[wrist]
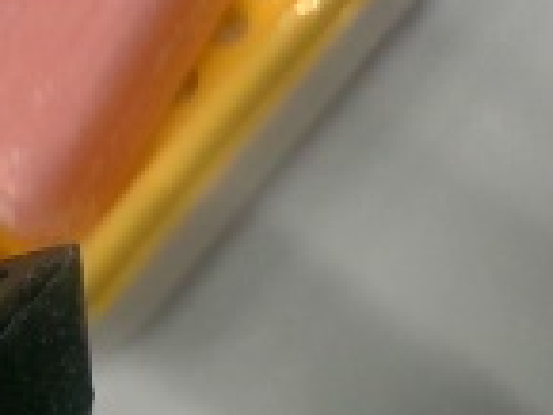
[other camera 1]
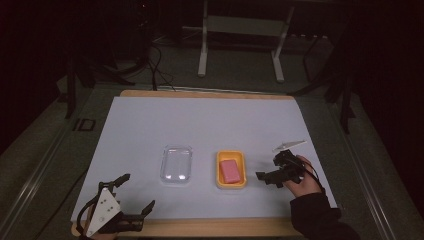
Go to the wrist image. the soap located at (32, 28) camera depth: 161 mm
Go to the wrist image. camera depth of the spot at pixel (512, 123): 181 mm
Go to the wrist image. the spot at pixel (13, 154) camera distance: 152 mm
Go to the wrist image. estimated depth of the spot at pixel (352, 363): 170 mm
